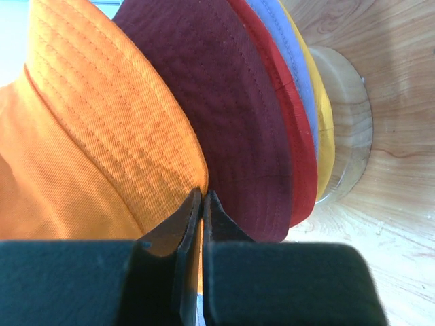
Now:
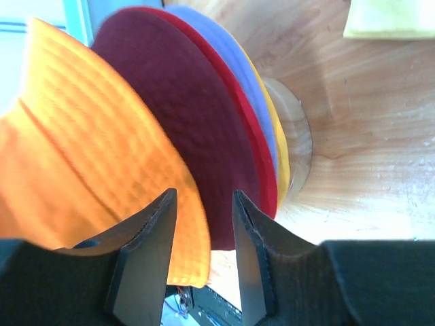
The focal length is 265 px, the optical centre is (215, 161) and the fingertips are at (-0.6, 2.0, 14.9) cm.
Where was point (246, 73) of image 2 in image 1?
[281, 26]
